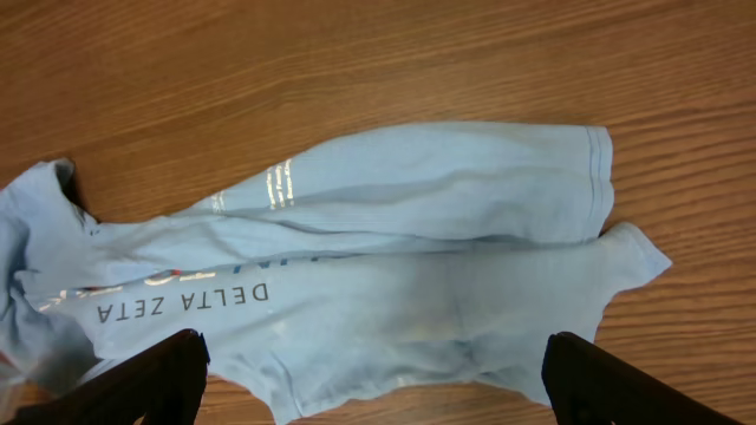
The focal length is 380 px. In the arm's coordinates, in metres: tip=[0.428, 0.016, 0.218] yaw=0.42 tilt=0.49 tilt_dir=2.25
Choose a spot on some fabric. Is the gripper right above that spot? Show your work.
Fabric: at (386, 267)
Where the gripper would land: (412, 265)
Error right in the picture ≈ -0.022 m
Error up in the picture ≈ -0.002 m
Picture right, in the arm's axes = (cos(yaw), sin(yaw)) = (cos(0.42), sin(0.42)) = (0.913, 0.408)
Picture up, in the arm's axes = (-sin(yaw), cos(yaw)) = (-0.408, 0.913)
Move = error right × picture right + error up × picture up = -0.022 × (0.913, 0.408) + (-0.002) × (-0.408, 0.913) = (-0.019, -0.011) m
Target = tip + move = (0.428, 0.016) + (-0.019, -0.011) = (0.409, 0.005) m
Distance to move = √((-0.019)² + (-0.011)²) = 0.022 m
Lined up (within 0.02 m)? 0.022 ≥ 0.02, so no
